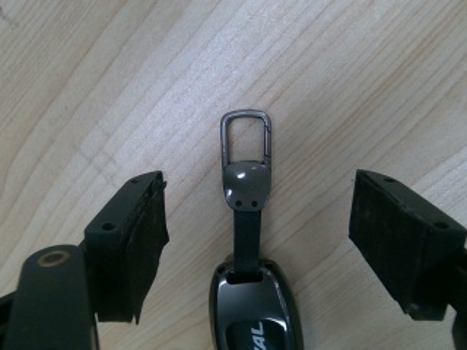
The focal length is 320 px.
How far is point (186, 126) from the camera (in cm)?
14.0
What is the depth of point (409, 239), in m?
0.074
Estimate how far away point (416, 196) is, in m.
0.081
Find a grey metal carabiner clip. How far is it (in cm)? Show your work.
Location: (245, 174)
Opposite edges: (245, 110), (245, 210)
Size in pixels = 210 - 110 = 100 px
Actual size ≈ 4.2 cm
Depth = focal length × actual size / size in pixels = 320 × 4.2 / 100 = 13.4 cm
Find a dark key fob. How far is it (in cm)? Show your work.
Location: (253, 309)
Opposite edges: (210, 304), (294, 304)
Size in pixels = 294 - 210 = 84 px
Actual size ≈ 3.6 cm
Depth = focal length × actual size / size in pixels = 320 × 3.6 / 84 = 13.7 cm
